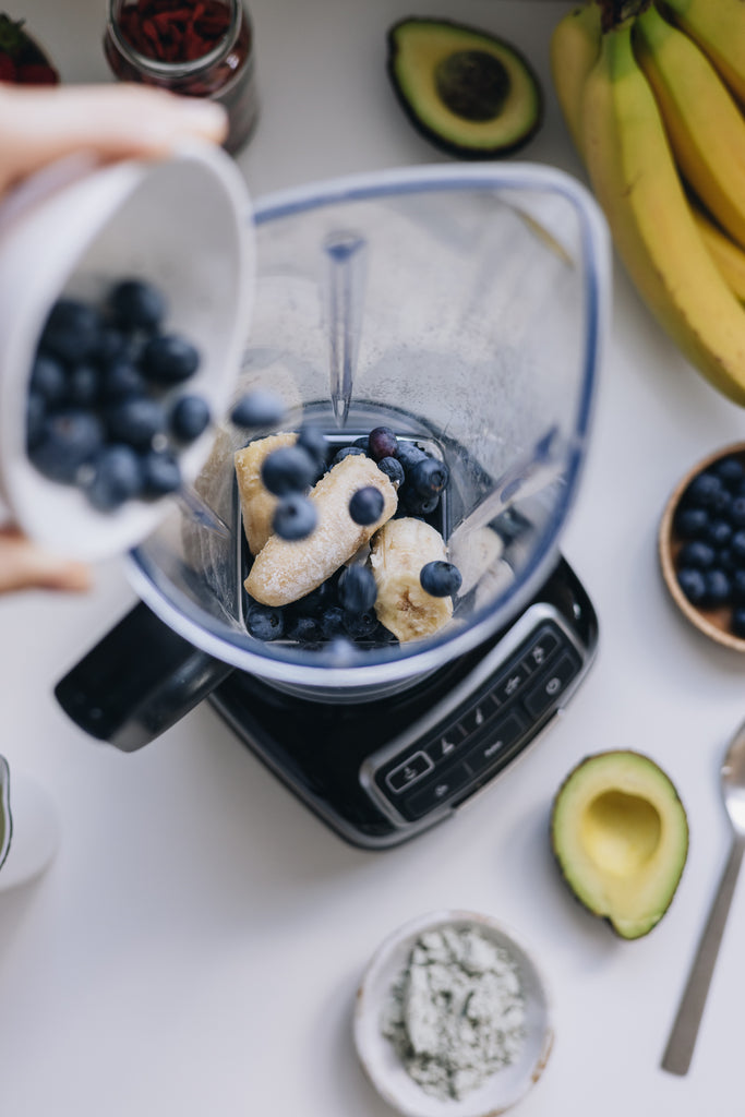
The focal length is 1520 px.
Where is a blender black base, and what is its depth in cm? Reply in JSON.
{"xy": [420, 723], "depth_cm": 66.7}
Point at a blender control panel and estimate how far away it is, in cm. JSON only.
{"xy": [481, 730], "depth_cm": 67.6}
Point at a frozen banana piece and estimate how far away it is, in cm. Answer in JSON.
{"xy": [326, 539], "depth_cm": 60.5}
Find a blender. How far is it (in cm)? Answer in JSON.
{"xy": [453, 386], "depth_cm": 64.2}
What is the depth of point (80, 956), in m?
0.712
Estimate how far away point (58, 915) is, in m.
0.715
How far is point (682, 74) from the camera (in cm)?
70.5
